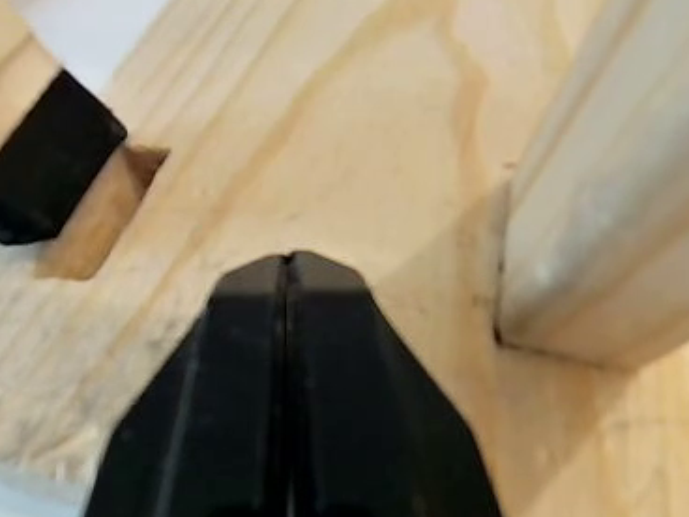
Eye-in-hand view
camera range to the spot at x=29, y=220: 11.3 centimeters
measured distance the spot at x=158, y=384 to the spot at x=94, y=285: 5.5 centimeters
range delta the spot at x=418, y=141 minus the spot at x=158, y=384: 5.9 centimeters
3D distance between the spot at x=493, y=347 and the spot at x=375, y=227: 3.2 centimeters
the spot at x=493, y=347 depth: 9.7 centimeters
the spot at x=306, y=180 depth value: 12.2 centimeters
the spot at x=375, y=227 camera range: 11.3 centimeters
